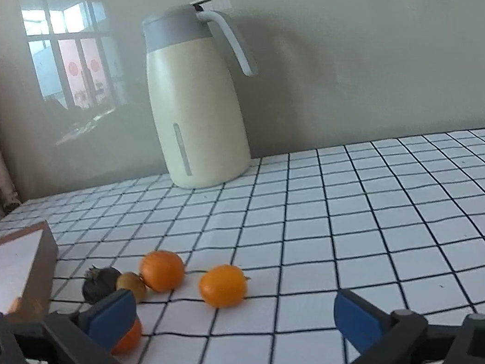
Question: Quick check: width of one of the oranges?
A: 0.06 metres
B: 0.04 metres
Answer: B: 0.04 metres

Question: Find the distance between the oranges and the camera.
A: 0.16 metres
B: 0.38 metres
C: 0.59 metres
D: 0.25 metres
Answer: D: 0.25 metres

